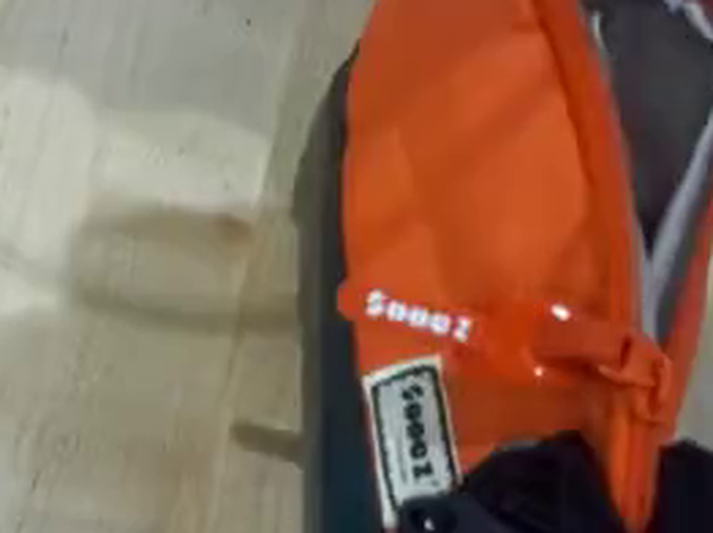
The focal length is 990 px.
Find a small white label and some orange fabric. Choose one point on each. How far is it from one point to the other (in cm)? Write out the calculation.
Small white label: at (409, 401), depth ≈ 19.1 cm
Orange fabric: at (493, 256), depth ≈ 19.9 cm
Offset in the image plane ≈ 3.4 cm
Depth offset = 19.9 - 19.1 = 0.8 cm
Straight-line distance = √(offset in the image plane² + depth offset²) = √(3.4² + 0.8²) = 3.5 cm
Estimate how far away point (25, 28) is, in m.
0.298
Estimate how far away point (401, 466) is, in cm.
18.8
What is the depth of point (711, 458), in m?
0.174
